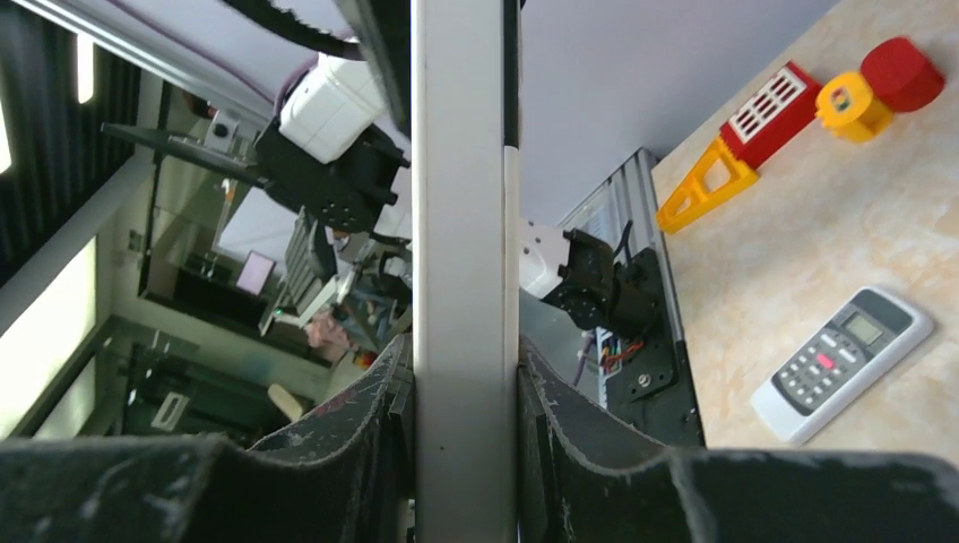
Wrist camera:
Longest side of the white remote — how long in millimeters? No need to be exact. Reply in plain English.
I'd say 132 mm.

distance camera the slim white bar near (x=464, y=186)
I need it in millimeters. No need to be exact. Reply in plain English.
I'd say 115 mm.

